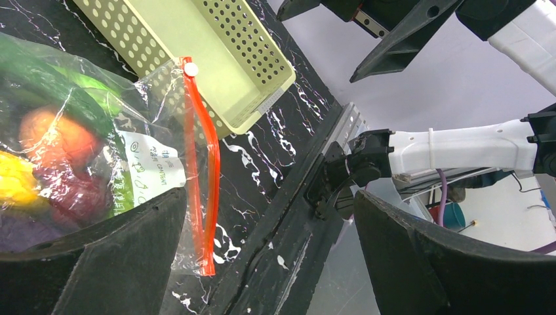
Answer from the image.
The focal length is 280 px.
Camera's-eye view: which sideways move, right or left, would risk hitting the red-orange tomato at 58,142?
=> left
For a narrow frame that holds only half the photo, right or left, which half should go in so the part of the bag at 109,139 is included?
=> left
